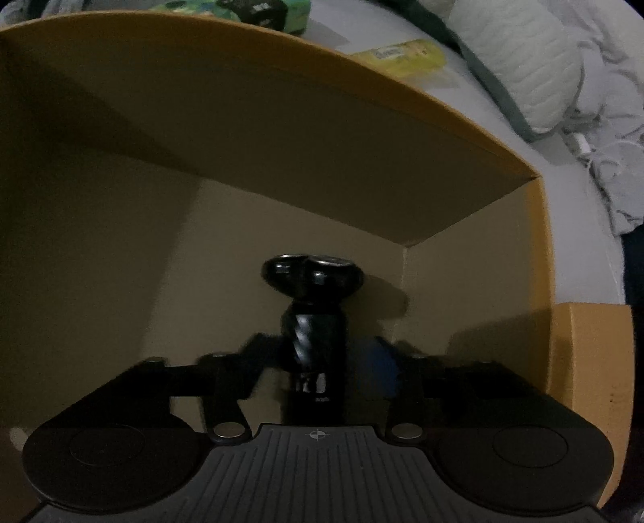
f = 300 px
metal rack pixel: Not in frame.
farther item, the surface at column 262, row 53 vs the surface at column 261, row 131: The surface at column 261, row 131.
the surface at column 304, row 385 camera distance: 11.1 cm.
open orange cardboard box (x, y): column 281, row 120
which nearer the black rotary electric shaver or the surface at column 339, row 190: The black rotary electric shaver.
